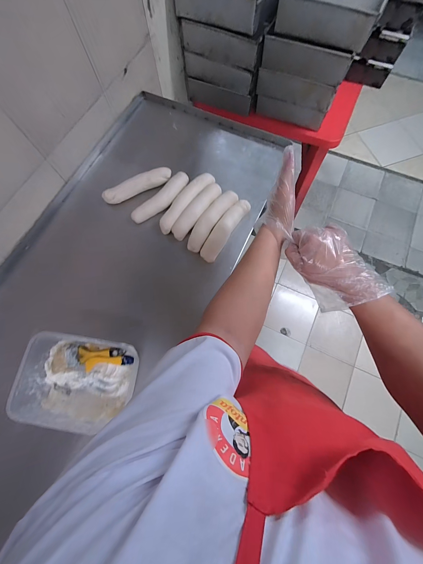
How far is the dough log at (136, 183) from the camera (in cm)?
72.2
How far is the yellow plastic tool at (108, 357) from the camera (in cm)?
56.8
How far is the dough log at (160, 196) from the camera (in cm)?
71.5
